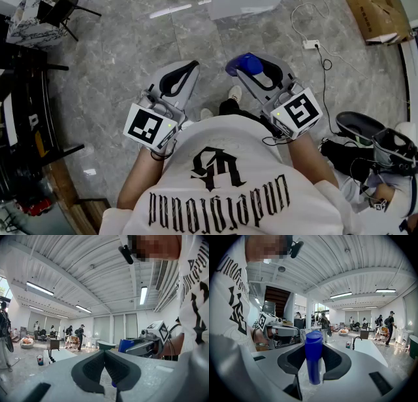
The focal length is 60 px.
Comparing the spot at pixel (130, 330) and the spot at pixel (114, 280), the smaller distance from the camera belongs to the spot at pixel (114, 280).
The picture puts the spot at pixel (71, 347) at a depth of 376 cm.
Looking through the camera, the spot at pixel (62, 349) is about 162 cm away.
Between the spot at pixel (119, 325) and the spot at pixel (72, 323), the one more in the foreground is the spot at pixel (119, 325).
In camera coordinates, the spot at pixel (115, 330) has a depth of 428 cm.
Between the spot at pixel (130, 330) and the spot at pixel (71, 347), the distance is 461 cm.
